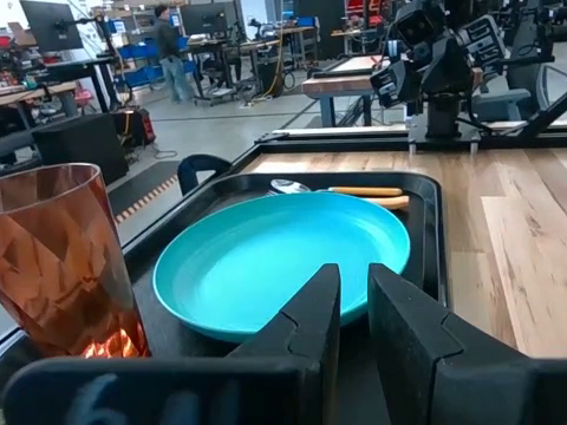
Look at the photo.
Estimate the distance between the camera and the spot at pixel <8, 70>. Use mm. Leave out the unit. 3399
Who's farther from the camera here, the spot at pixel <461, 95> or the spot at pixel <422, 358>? spot at pixel <461, 95>
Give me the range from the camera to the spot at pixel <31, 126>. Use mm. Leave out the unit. 3319
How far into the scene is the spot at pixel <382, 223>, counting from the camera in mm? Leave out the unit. 417
